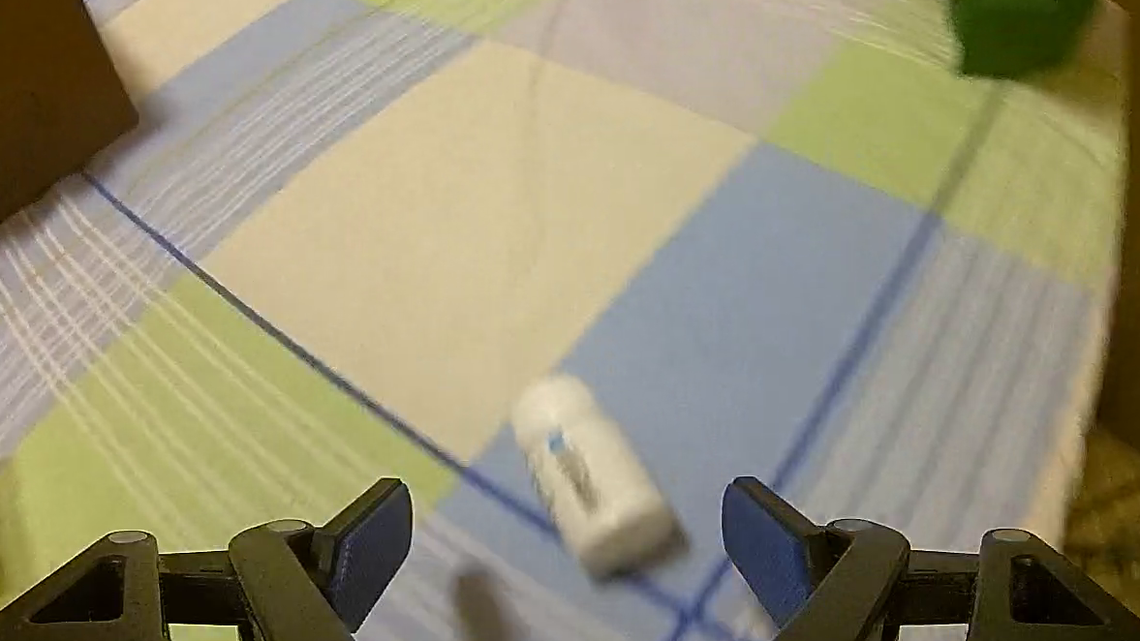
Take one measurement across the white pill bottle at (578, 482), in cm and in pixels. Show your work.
Actual size: about 2.6 cm
Edges: (545, 505), (632, 447)
Apparent size = sqrt((632 - 545)^2 + (505 - 447)^2) = 105 px
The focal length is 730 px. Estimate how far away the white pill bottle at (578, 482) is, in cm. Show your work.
Depth = focal length * actual size / apparent size = 730 * 2.6 / 105 = 18.1 cm
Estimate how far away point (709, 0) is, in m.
0.338
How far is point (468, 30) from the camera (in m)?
0.338
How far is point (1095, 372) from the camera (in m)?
0.201
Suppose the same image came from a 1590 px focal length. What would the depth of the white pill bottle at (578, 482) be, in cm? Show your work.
Depth = focal length * actual size / apparent size = 1590 * 2.6 / 105 = 39.4 cm
